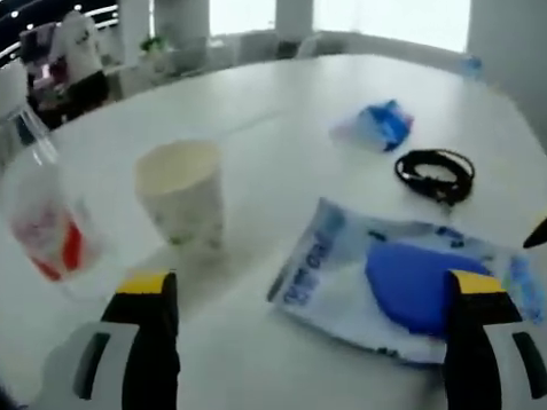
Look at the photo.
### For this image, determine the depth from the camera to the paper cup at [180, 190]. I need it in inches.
5.2

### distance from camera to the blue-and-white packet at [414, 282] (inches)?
5.6

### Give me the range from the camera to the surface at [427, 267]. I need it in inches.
5.9

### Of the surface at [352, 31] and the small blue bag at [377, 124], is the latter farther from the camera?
nope

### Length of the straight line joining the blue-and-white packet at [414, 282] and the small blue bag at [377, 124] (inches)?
10.3

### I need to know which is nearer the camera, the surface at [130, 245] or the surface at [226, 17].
surface at [130, 245]

